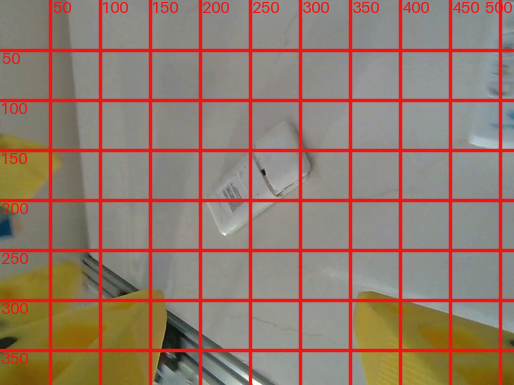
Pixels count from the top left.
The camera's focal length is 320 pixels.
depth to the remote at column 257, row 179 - 29.6cm
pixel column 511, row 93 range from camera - 15.7cm
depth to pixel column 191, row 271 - 42.4cm
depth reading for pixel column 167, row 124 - 42.3cm
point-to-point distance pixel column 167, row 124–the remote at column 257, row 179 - 19.2cm
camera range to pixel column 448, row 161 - 19.9cm
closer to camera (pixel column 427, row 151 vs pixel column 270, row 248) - pixel column 427, row 151
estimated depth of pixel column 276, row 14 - 27.8cm
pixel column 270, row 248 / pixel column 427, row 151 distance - 17.0cm
